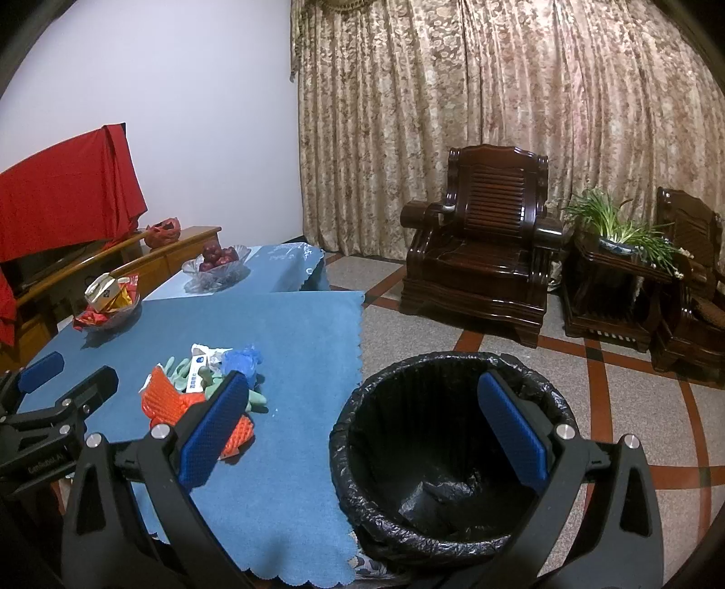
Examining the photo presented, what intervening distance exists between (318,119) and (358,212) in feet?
3.363

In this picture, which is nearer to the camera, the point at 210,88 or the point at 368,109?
the point at 210,88

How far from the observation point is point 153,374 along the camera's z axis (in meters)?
0.291

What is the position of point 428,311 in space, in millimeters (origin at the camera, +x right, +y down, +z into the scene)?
(383, 89, 1624)

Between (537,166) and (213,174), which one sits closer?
(537,166)

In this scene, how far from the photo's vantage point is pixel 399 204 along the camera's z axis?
7.396ft

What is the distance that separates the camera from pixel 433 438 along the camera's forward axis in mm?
477

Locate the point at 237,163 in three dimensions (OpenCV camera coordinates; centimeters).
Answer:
(-106.3, -112.1, 197.5)

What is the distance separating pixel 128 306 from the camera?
0.629 m

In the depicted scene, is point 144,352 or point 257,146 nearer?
point 144,352

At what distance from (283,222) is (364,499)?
2.659m

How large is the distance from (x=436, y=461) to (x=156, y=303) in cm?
96.9

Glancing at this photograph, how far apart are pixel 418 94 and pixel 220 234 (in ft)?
6.424

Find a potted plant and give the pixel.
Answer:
(621,231)

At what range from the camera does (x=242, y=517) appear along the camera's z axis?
235mm

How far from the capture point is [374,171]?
87.74 inches

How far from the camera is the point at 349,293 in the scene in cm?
73.4

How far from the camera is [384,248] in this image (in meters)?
2.493

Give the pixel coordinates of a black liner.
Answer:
(435, 444)
